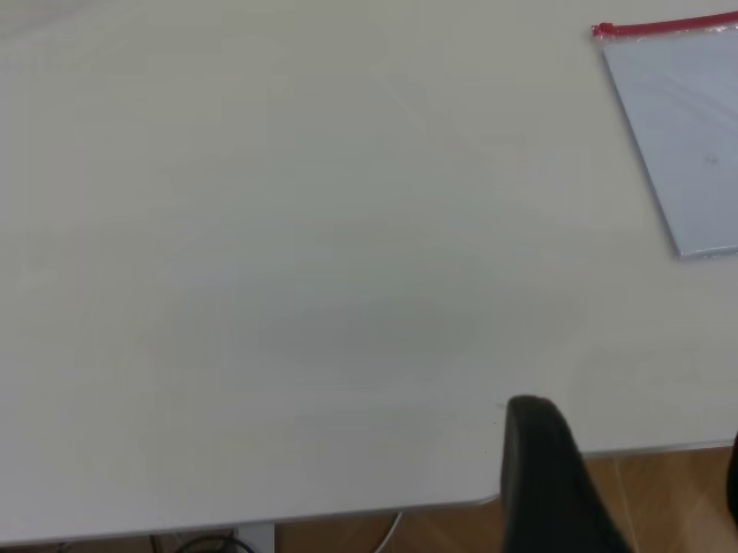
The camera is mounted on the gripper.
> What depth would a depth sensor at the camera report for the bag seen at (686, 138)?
Approx. 22.3 inches
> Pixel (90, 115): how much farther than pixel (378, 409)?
Approx. 4.4 inches
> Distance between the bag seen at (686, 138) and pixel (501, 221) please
Approx. 6.5 inches
